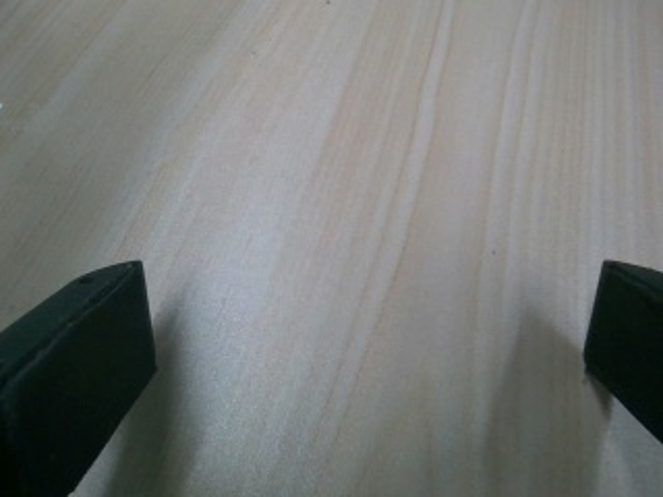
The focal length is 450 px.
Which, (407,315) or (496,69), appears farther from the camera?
(496,69)

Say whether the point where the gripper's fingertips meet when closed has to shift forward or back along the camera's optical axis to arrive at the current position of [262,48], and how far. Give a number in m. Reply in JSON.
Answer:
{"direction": "forward", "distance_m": 0.028}

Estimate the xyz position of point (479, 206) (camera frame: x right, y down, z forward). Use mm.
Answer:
(38, -11, 117)

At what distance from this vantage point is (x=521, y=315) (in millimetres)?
104

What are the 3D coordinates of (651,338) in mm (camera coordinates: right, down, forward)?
(48, 14, 68)

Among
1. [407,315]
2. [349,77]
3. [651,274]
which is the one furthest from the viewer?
[349,77]

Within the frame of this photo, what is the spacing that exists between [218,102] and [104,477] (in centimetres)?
9.9

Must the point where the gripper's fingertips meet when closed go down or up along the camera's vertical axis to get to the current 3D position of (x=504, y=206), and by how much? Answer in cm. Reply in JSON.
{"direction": "up", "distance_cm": 1.9}

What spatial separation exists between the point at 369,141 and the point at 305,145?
1.8 centimetres

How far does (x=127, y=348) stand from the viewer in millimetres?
74

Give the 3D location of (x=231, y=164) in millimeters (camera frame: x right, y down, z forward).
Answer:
(-27, -23, 121)

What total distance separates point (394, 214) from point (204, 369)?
0.059 meters

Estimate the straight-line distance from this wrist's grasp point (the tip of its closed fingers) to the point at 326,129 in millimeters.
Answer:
45

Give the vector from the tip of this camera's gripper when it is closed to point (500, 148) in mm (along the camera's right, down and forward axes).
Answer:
(40, -36, 13)

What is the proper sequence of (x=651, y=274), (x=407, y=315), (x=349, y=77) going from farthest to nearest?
(x=349, y=77) > (x=407, y=315) > (x=651, y=274)

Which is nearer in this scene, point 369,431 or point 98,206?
point 369,431

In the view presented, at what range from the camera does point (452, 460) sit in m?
0.089

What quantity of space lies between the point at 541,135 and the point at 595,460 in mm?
84

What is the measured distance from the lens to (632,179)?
0.401 ft

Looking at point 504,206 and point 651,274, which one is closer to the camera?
point 651,274

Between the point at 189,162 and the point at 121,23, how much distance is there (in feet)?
0.212

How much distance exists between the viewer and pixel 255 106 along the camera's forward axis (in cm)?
13.1

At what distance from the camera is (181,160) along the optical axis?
0.399 ft

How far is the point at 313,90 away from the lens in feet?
0.441

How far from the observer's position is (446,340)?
10.1 centimetres

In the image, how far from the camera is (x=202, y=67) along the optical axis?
138 millimetres

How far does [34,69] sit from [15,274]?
0.232ft
